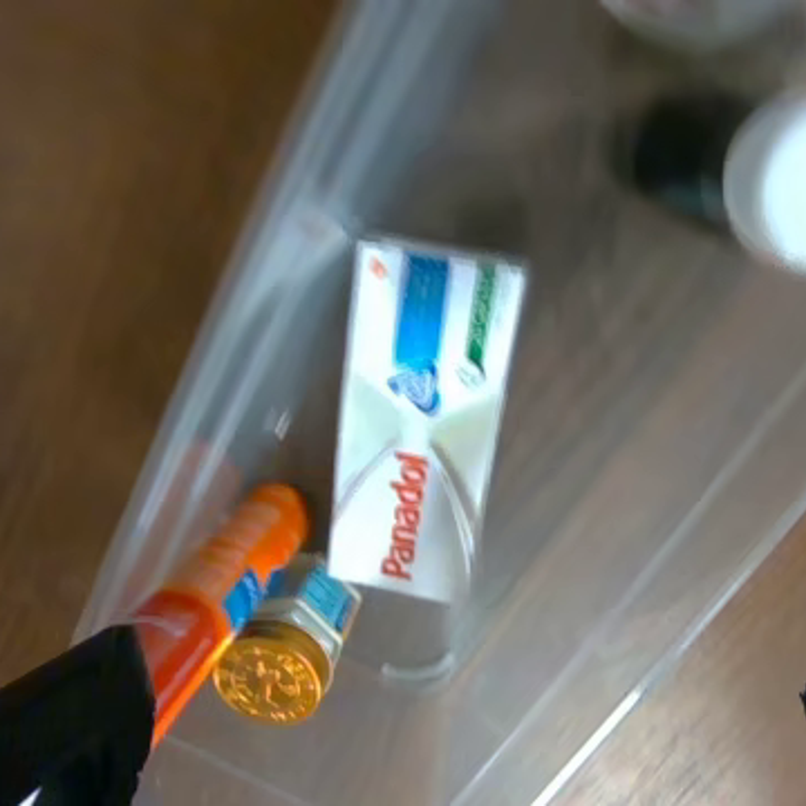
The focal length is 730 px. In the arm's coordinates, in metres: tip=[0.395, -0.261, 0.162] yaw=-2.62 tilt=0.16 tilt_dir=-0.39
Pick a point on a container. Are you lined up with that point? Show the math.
Container: pixel (726, 368)
Where the gripper would land: (534, 345)
Gap right in the picture ≈ 0.066 m
Gap up in the picture ≈ -0.007 m
Picture right, in the arm's axes = (cos(yaw), sin(yaw)) = (cos(-2.62), sin(-2.62)) = (-0.867, -0.498)
Picture up, in the arm's axes = (-sin(yaw), cos(yaw)) = (0.498, -0.867)
Move = gap right · picture right + gap up · picture up = 0.066 · (-0.867, -0.498) + (-0.007) · (0.498, -0.867) = (-0.061, -0.027) m
Target = tip + move = (0.395, -0.261) + (-0.061, -0.027) = (0.334, -0.288) m
Distance to move = √((-0.061)² + (-0.027)²) = 0.067 m
Lined up (within 0.02 m)? 0.067 ≥ 0.02, so no
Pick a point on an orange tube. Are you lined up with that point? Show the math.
Orange tube: pixel (189, 616)
Where the gripper would land: (534, 345)
Gap right in the picture ≈ -0.090 m
Gap up in the picture ≈ -0.059 m
Picture right, in the arm's axes = (cos(yaw), sin(yaw)) = (cos(-2.62), sin(-2.62)) = (-0.867, -0.498)
Picture up, in the arm's axes = (-sin(yaw), cos(yaw)) = (0.498, -0.867)
Move = gap right · picture right + gap up · picture up = -0.090 · (-0.867, -0.498) + (-0.059) · (0.498, -0.867) = (0.049, 0.096) m
Target = tip + move = (0.395, -0.261) + (0.049, 0.096) = (0.444, -0.165) m
Distance to move = √(0.049² + 0.096²) = 0.108 m
Lined up (within 0.02 m)? 0.108 ≥ 0.02, so no
